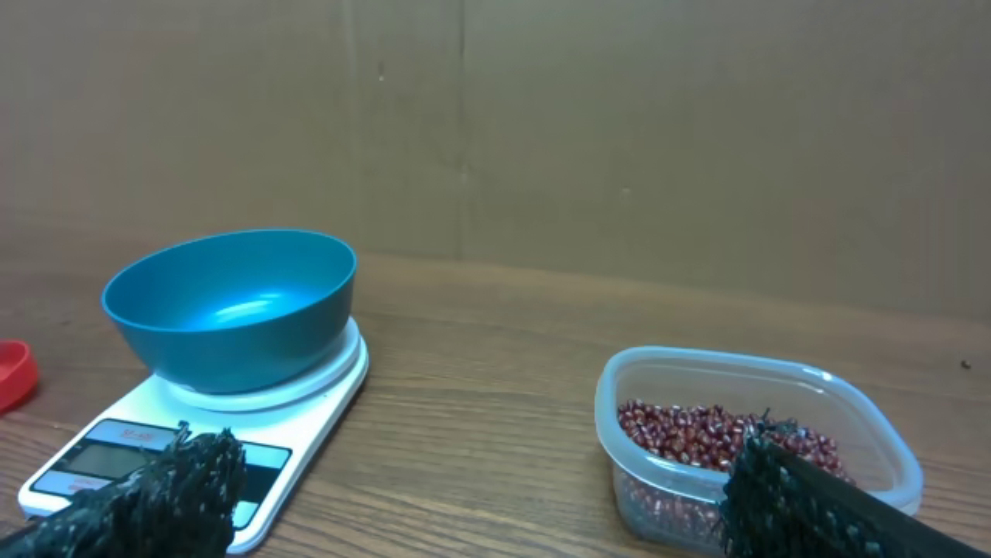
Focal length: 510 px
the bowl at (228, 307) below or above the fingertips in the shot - Above
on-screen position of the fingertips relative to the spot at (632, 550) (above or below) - Above
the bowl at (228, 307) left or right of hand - Left
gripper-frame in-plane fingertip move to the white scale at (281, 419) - Left 14.4 cm, down 15.8 cm
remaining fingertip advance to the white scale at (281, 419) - 19.6 cm
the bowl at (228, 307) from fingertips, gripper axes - Left 22.5 cm, down 12.9 cm, forward 30.2 cm
